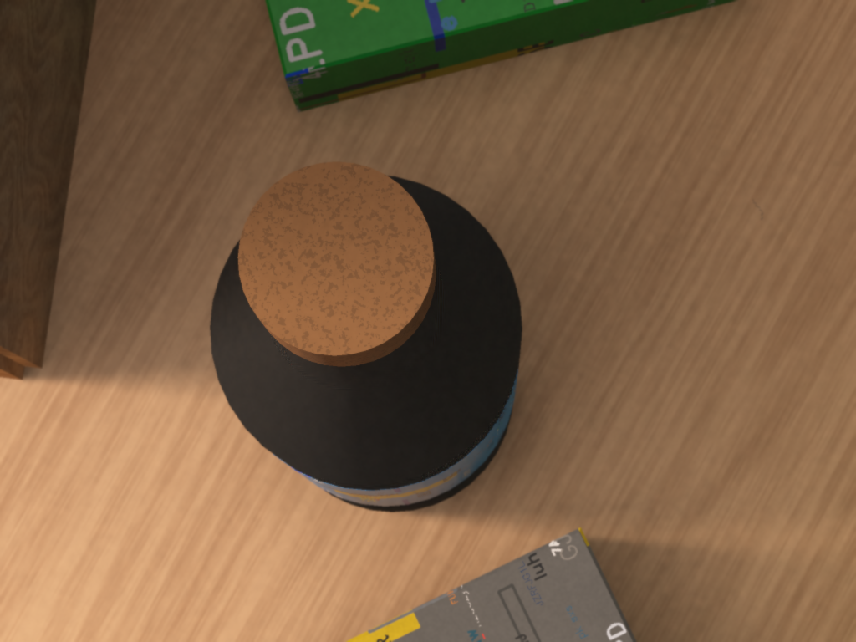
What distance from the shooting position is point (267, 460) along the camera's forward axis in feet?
1.947

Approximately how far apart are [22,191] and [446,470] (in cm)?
13.5

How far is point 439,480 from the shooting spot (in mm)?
497

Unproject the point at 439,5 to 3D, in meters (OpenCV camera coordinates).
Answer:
(0.003, -0.074, 0.563)

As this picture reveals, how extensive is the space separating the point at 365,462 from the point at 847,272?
194 mm

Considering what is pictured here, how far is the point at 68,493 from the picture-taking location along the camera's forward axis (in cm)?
59.4

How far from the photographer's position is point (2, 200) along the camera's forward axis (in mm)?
529

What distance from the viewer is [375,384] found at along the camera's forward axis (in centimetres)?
41.1

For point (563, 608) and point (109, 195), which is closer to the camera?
point (563, 608)

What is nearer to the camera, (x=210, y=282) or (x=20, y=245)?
(x=20, y=245)

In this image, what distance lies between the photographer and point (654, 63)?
603mm

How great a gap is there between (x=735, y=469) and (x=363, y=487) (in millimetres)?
151

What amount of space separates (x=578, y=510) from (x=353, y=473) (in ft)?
0.494

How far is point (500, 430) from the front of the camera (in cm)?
52.3

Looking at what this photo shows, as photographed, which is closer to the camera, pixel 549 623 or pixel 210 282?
pixel 549 623

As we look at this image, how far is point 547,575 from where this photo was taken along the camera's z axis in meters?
0.518

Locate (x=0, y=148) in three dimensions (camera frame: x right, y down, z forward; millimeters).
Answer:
(-93, -38, 521)
